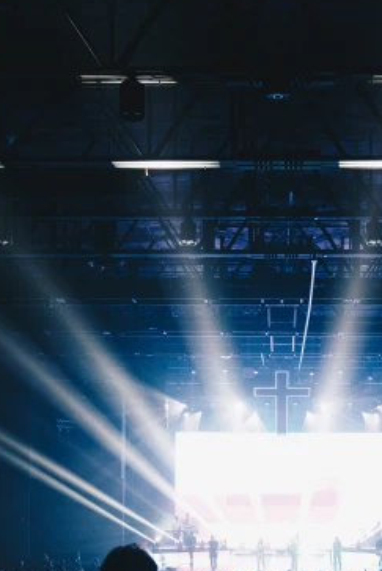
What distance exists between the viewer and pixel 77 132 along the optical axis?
14813mm

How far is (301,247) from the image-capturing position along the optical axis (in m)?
14.3

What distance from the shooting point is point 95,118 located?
13.9 m

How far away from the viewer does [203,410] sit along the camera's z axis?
32.3 metres

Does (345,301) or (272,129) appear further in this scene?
(345,301)

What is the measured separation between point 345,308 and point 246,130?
9.33 metres

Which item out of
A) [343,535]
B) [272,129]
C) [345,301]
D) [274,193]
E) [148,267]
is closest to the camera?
[272,129]

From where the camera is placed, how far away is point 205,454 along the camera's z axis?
31.0 m

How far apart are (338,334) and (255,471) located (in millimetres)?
8622

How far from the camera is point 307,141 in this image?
14.5 m

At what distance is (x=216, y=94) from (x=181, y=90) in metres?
0.59

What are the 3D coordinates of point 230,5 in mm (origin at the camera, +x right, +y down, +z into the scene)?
(386, -2599, 9076)

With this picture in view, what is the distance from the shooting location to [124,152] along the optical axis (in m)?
14.7

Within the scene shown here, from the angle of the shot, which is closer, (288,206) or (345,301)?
(288,206)

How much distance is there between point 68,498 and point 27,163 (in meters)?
19.5

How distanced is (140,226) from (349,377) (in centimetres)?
1315

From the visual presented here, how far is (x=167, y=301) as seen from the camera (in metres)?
17.8

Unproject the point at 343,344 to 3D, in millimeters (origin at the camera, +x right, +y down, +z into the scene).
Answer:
(4215, 1617, 25254)

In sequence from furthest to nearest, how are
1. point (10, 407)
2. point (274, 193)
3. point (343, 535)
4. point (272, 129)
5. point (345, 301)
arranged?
point (343, 535) → point (10, 407) → point (345, 301) → point (274, 193) → point (272, 129)

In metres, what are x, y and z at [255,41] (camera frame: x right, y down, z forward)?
(0.68, -2.51, 9.96)

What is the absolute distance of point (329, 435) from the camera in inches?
1197

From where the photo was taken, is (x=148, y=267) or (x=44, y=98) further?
(x=148, y=267)

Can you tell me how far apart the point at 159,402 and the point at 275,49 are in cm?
2103
